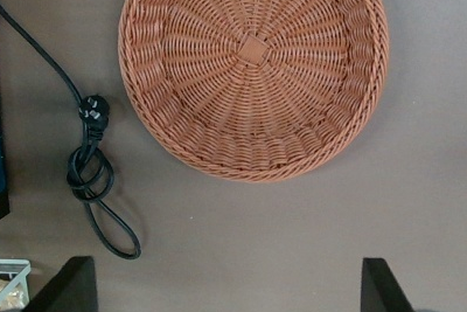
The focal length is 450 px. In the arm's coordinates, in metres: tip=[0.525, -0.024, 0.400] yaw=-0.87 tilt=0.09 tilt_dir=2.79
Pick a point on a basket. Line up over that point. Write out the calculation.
Basket: pixel (253, 46)
Where the gripper would land: (279, 95)
Gap right in the picture ≈ -0.030 m
Gap up in the picture ≈ 0.058 m
Picture right, in the arm's axes = (cos(yaw), sin(yaw)) = (cos(-0.87), sin(-0.87)) = (0.645, -0.764)
Picture up, in the arm's axes = (-sin(yaw), cos(yaw)) = (0.764, 0.645)
Move = gap right * picture right + gap up * picture up = -0.030 * (0.645, -0.764) + 0.058 * (0.764, 0.645) = (0.025, 0.060) m
Goal = tip + move = (0.525, -0.024) + (0.025, 0.060) = (0.550, 0.036) m
Distance to move = sqrt(0.025^2 + 0.060^2) = 0.065 m
Lined up before the move (within 0.02 m)? 0.065 >= 0.02, so no
